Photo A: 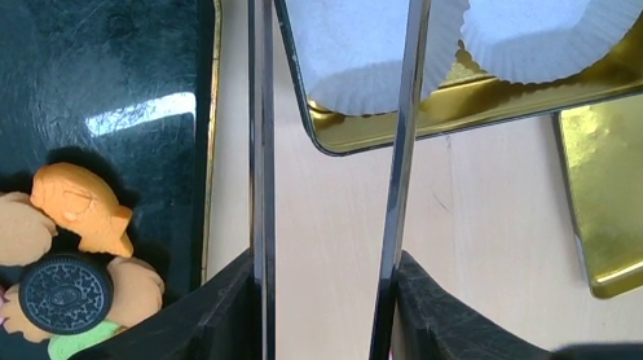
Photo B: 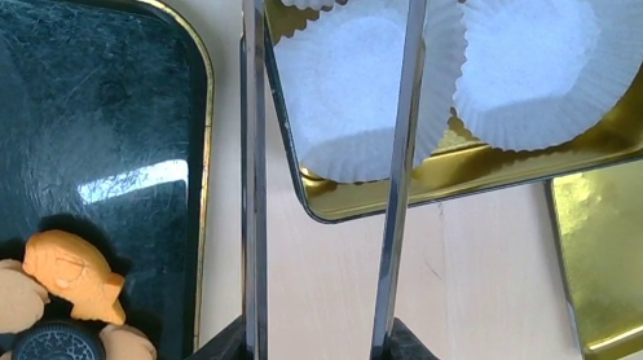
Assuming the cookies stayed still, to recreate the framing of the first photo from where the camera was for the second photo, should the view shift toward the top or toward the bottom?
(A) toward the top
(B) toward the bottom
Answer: (B) toward the bottom
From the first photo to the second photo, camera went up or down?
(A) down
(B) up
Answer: (B) up
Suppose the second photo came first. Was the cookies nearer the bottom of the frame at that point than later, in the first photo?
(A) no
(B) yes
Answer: (B) yes
